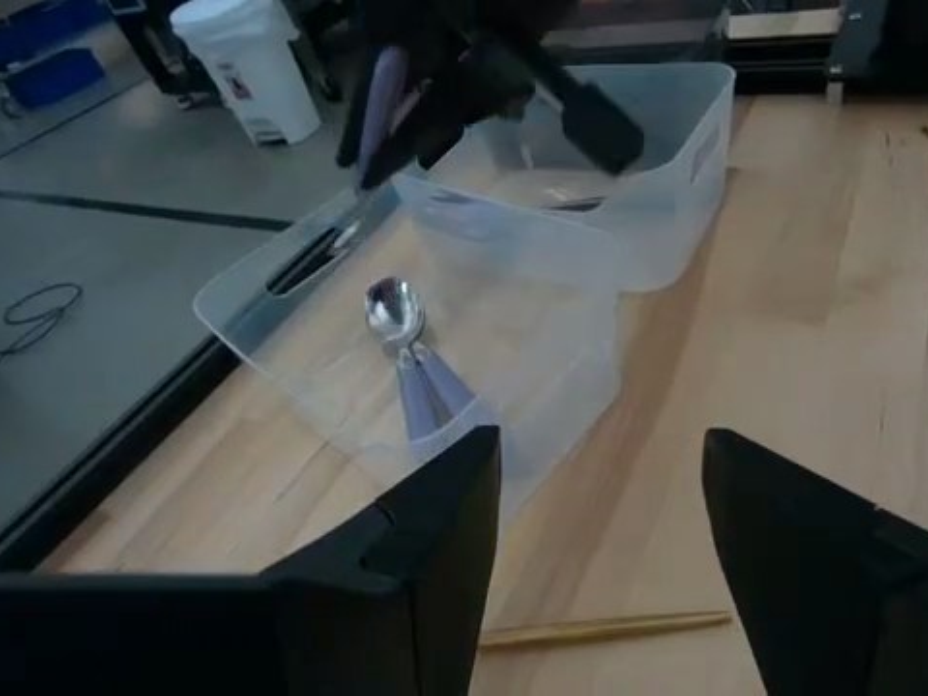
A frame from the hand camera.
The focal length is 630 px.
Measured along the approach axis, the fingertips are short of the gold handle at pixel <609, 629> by 92 mm.
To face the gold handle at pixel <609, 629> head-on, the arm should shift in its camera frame down.
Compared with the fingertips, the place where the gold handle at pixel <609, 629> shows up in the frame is lower.
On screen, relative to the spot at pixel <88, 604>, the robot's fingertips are higher.
